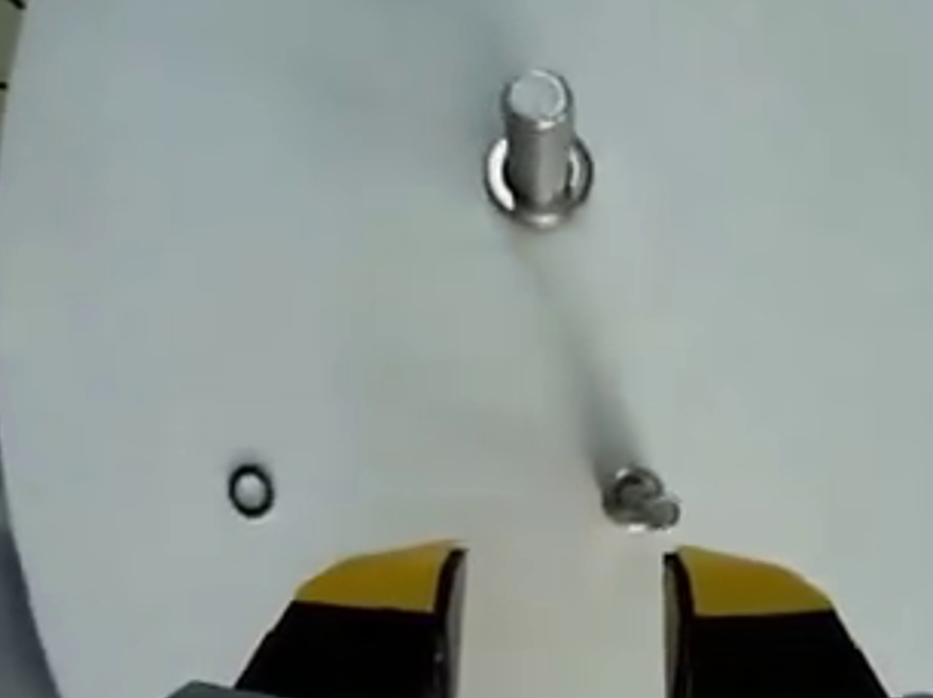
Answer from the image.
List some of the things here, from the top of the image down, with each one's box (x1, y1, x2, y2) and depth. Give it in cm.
1. silver metal bolt: [485, 70, 592, 229], 18.7 cm
2. silver metal bolt: [604, 466, 680, 533], 18.5 cm

